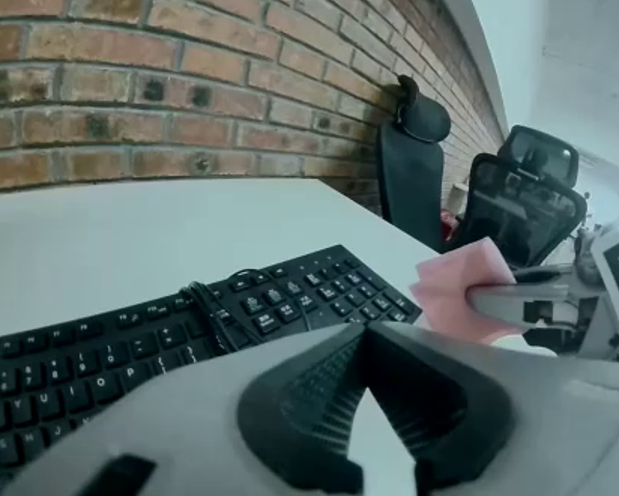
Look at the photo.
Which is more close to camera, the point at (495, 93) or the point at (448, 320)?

The point at (448, 320).

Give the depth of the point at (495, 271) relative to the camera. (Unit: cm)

17.4 cm.

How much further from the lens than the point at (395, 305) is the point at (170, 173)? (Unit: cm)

16.8 cm.

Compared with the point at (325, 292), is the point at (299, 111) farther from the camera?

Yes.

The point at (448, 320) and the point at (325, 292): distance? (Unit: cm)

13.9 cm.

